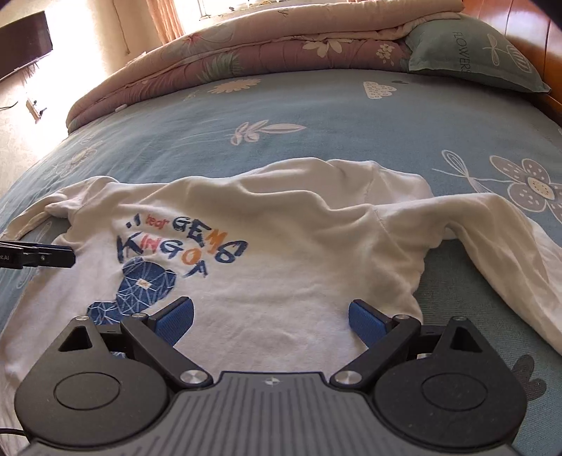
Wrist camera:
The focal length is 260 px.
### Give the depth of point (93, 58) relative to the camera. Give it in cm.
About 145.6 centimeters.

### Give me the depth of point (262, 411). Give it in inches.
About 1.8 inches.

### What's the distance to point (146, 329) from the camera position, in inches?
About 3.0 inches.

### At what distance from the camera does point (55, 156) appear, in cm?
About 69.7 centimeters.

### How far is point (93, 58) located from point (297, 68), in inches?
About 83.2 inches.

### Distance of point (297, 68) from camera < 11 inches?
No.

